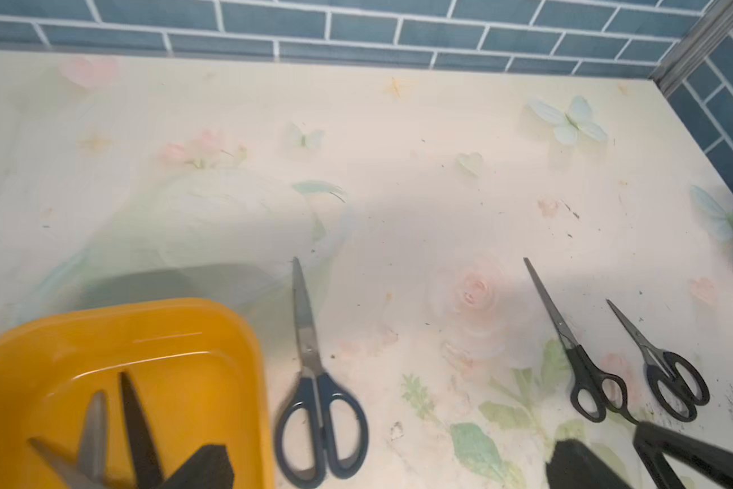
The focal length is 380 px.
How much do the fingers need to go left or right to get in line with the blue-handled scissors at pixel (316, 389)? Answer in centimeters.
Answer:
Left 5.7 centimeters
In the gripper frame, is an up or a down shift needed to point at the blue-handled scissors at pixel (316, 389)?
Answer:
Down
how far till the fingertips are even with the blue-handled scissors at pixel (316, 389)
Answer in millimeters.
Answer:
148 millimeters
